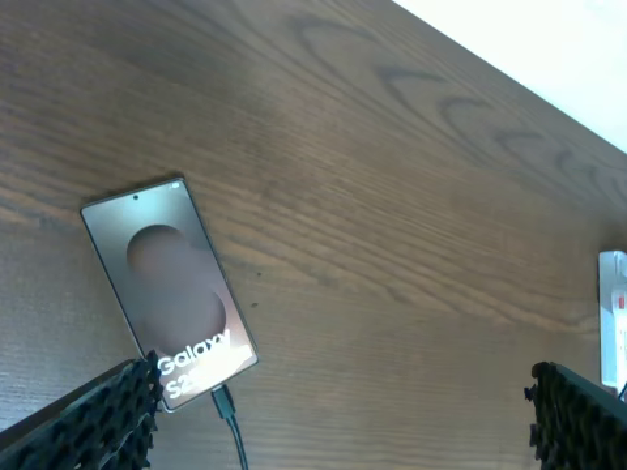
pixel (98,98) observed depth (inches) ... 13.4
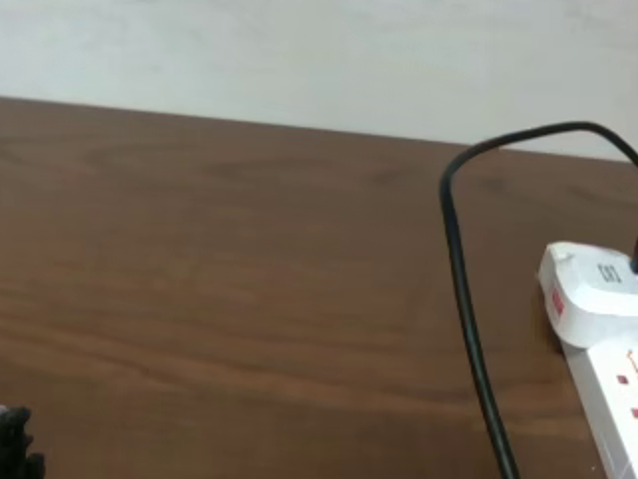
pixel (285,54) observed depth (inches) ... 23.1
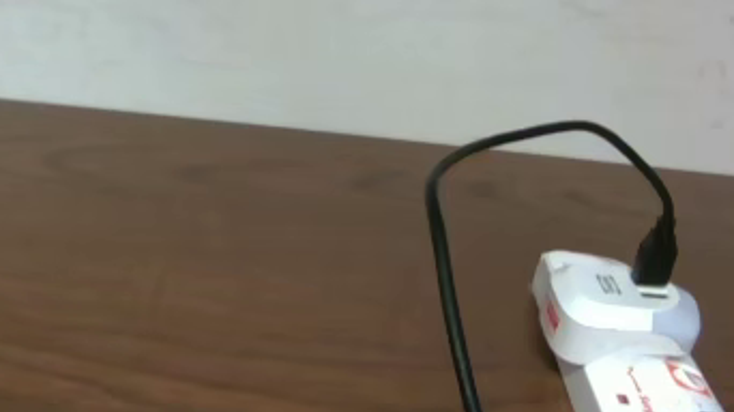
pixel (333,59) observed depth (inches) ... 23.4
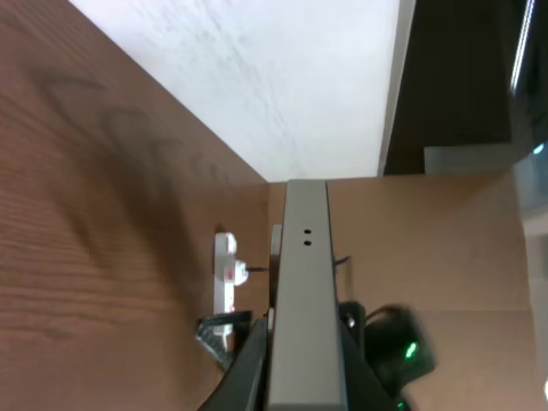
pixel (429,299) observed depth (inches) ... 41.0
